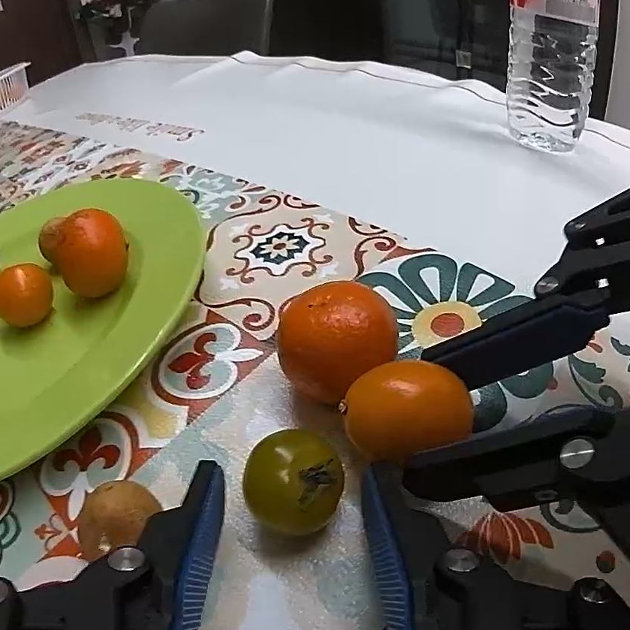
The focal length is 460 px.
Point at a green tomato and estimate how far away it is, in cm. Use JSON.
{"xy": [293, 481], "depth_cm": 11.3}
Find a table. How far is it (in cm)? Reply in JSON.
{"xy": [372, 117], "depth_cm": 33.8}
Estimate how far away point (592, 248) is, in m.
0.12
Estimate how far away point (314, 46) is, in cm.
200.6
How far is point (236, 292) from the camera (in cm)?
20.1
